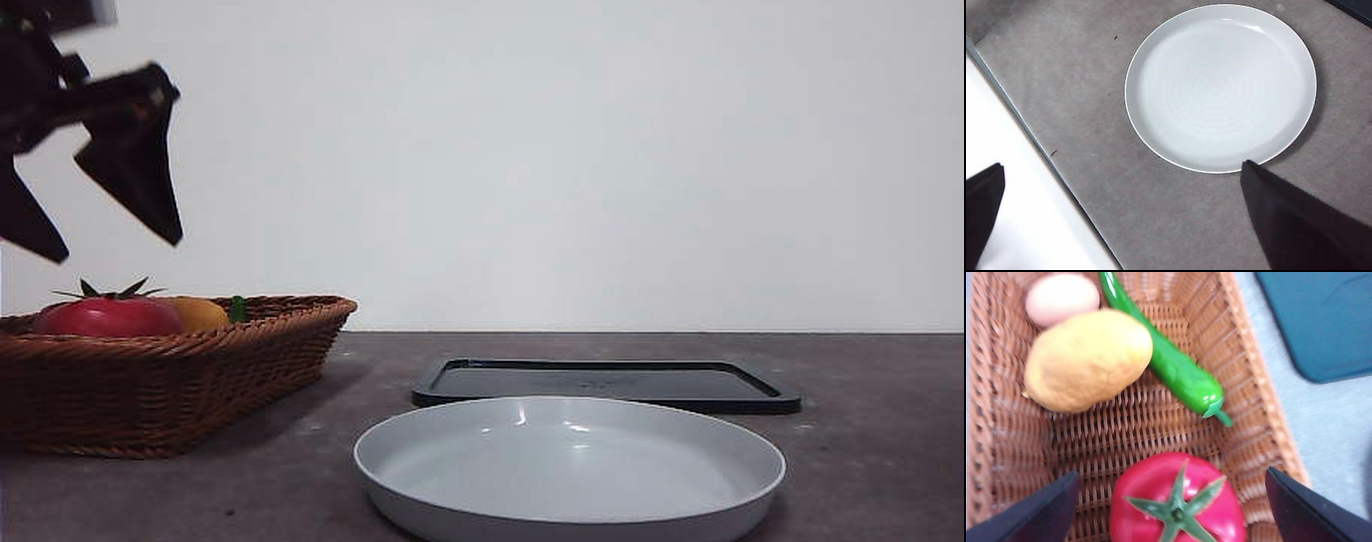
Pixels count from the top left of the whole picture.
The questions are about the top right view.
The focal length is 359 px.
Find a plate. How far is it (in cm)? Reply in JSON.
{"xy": [1220, 88], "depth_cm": 37.3}
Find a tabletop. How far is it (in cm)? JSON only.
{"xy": [1062, 40], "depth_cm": 47.6}
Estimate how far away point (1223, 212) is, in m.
0.33
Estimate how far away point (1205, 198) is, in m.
0.34
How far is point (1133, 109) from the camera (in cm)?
38.7
